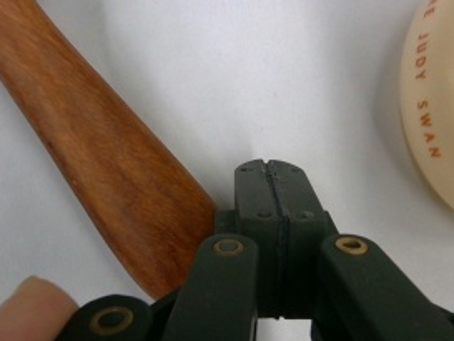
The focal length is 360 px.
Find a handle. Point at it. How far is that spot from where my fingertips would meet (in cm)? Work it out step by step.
Where the fingertips would meet: pixel (269, 220), depth ≈ 11.2 cm
Handle: pixel (147, 203), depth ≈ 9.1 cm
Ahead = object depth - fingertip depth = 9.1 - 11.2 = -2.1 cm
Right of the fingertips ≈ -3.2 cm
Down from the fingertips ≈ -0.5 cm
Total distance = sqrt(ahead^2 + right^2 + down^2) = sqrt((-2.1)^2 + (-3.2)^2 + (-0.5)^2) = 3.9 cm
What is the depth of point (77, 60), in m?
0.089
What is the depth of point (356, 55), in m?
0.127
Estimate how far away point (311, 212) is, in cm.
8.1
